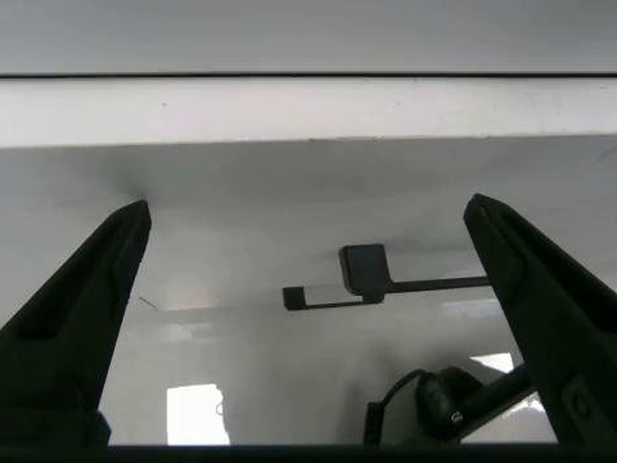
> Not the pixel distance, the real one: how far is pixel 147,167 from pixel 541,282? Reply in plain English.
Estimated: 10.0 centimeters.
> Not the pixel distance, the real one: how far is pixel 206,187 from pixel 216,187? Reply in plain English.
Estimated: 0.3 centimeters.
> At what distance from the camera does pixel 206,187 appear? Reply in plain English.
Maybe 12.3 centimeters.
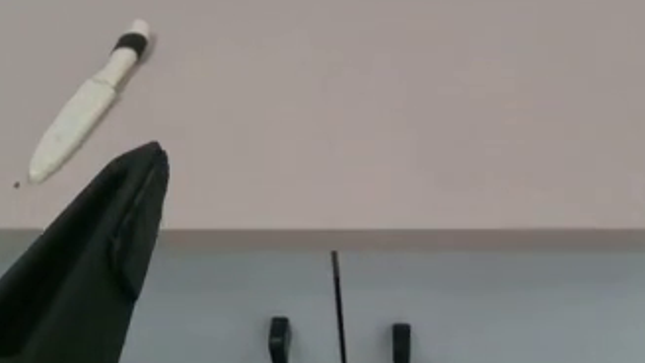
> Not the pixel distance, the real one: how far is the knife at 91,101 from pixel 429,168? Reply in plain English.
Estimated: 23.4 centimeters.
> Not the pixel distance, the real one: how far is pixel 604,164 from pixel 407,362? Reply in plain English.
Estimated: 18.4 centimeters.
> At what distance from the camera does the knife at 91,101 appear? Reply in plain English.
Maybe 45.2 centimeters.
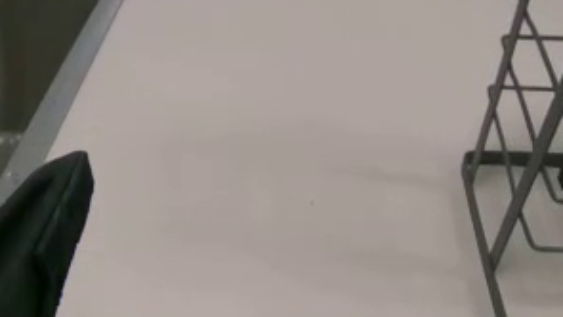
> Not the pixel distance, the real one: how far is pixel 302,178 from pixel 18,46? Reply in plain English.
Estimated: 39.0 centimeters.
> Not the pixel distance, the real one: how far is pixel 229,304 from pixel 369,283? Reply in plain English.
Estimated: 7.9 centimeters.
> At what distance from the camera does pixel 149,115 appear? Reply in plain English.
Maybe 47.1 centimeters.
